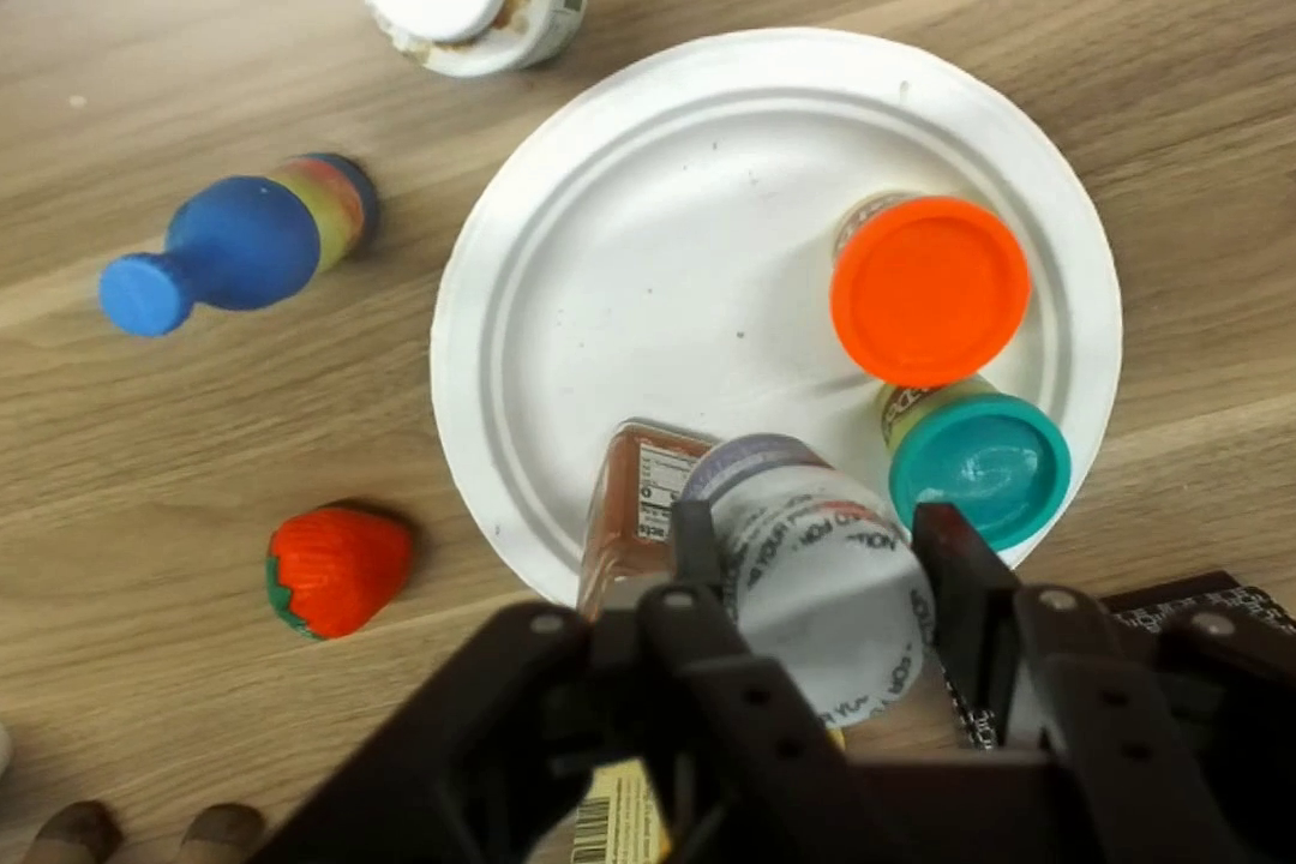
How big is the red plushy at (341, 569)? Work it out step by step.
True span ≈ 4.5 cm
Edge pixels: (333, 507), (350, 635)
Apparent span = √((350 - 333)² + (635 - 507)²) = 129 px
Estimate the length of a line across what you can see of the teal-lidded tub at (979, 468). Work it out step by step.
True span ≈ 5.2 cm
Edge pixels: (888, 474), (1071, 456)
Apparent span = √((1071 - 888)² + (474 - 456)²) = 184 px
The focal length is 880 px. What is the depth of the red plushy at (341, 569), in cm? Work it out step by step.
Distance from the camera = focal length × true span / apparent span = 880 × 4.5 / 129 = 30.7 cm
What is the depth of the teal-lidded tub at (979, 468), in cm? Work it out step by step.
Distance from the camera = focal length × true span / apparent span = 880 × 5.2 / 184 = 24.9 cm
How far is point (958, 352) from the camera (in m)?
0.24
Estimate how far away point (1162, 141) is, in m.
0.27
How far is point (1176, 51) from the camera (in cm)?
25.6
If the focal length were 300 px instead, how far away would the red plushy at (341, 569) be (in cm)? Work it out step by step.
Distance from the camera = focal length × true span / apparent span = 300 × 4.5 / 129 = 10.5 cm
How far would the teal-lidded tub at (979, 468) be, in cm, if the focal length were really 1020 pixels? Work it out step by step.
Distance from the camera = focal length × true span / apparent span = 1020 × 5.2 / 184 = 28.8 cm
